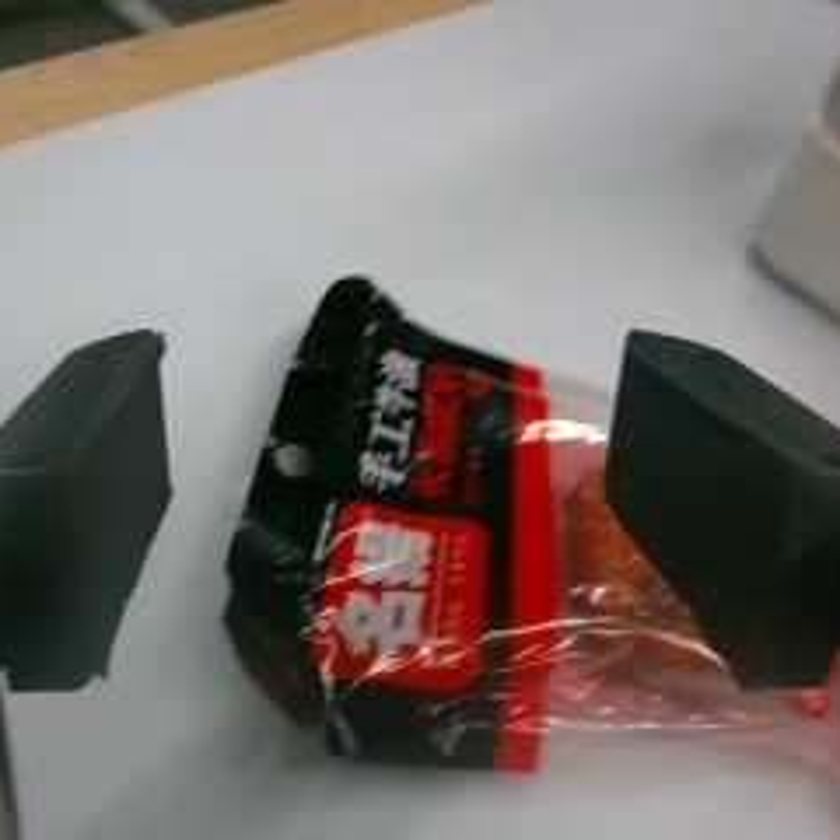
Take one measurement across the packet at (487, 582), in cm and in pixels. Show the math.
Real size ~ 11.6 cm
Edge pixels: (258, 474), (777, 719)
Apparent size = sqrt((777 - 258)**2 + (719 - 474)**2) = 574 px
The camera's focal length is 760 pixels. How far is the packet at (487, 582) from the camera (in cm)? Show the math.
Depth = focal length * real size / apparent size = 760 * 11.6 / 574 = 15.4 cm
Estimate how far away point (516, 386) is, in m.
0.20
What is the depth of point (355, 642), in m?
0.15
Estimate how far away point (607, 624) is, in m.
0.15
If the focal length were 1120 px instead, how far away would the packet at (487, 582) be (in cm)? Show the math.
Depth = focal length * real size / apparent size = 1120 * 11.6 / 574 = 22.6 cm
